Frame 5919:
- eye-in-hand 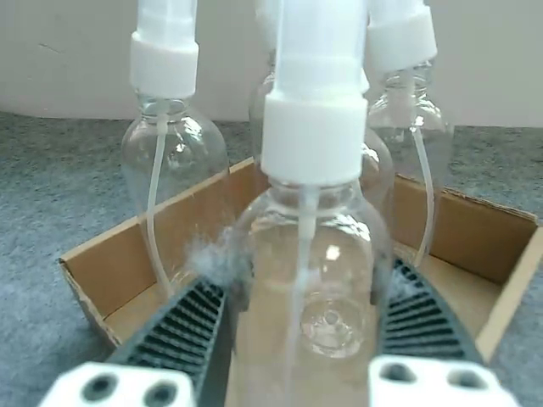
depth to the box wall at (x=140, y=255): 18.3 cm
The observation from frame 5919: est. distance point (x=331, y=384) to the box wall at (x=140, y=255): 11.8 cm
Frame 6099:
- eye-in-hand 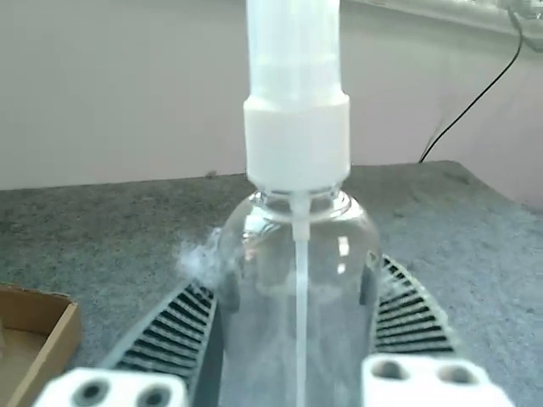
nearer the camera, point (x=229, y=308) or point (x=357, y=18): point (x=229, y=308)
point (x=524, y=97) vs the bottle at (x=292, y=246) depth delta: 57.7 cm
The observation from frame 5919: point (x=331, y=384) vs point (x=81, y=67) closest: point (x=331, y=384)
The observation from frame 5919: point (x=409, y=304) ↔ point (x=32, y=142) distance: 39.9 cm
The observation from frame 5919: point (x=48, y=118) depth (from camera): 43.0 cm
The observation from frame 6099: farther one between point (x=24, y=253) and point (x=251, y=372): point (x=24, y=253)
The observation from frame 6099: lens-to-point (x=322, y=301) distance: 9.2 cm
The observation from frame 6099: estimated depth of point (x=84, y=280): 32.5 cm
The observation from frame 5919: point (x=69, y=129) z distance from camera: 40.1 cm
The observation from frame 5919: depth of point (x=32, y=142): 37.7 cm
